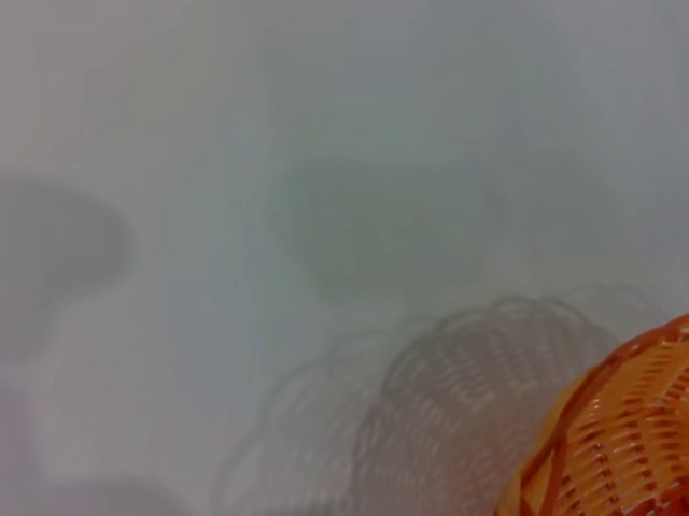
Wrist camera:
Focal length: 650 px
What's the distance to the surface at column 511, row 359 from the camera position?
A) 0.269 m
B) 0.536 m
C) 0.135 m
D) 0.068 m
A
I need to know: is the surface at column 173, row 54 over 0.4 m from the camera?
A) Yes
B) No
B
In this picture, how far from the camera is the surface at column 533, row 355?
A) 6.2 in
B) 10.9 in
B
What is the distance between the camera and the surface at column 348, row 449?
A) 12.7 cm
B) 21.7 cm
B
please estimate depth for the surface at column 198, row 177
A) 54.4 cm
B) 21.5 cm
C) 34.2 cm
B
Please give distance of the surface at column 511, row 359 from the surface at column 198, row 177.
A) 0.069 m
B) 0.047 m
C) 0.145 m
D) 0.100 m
C
